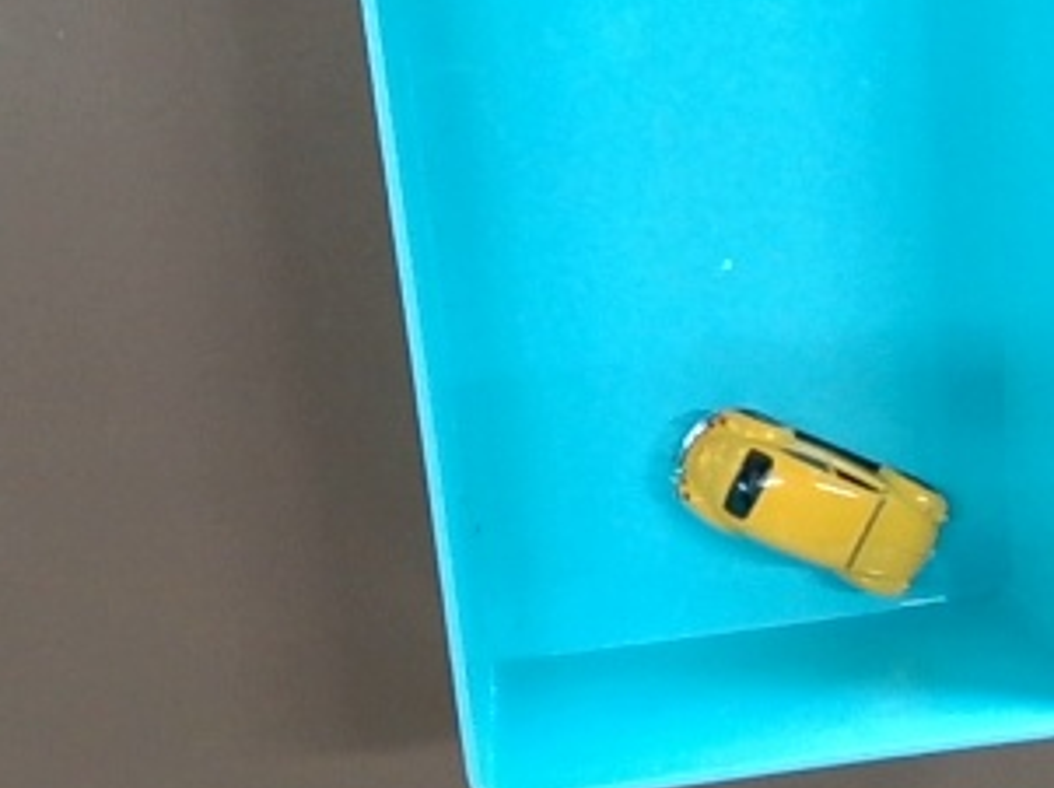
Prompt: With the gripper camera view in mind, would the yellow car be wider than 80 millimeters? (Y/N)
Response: N

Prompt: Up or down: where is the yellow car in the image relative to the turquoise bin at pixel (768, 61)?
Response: down

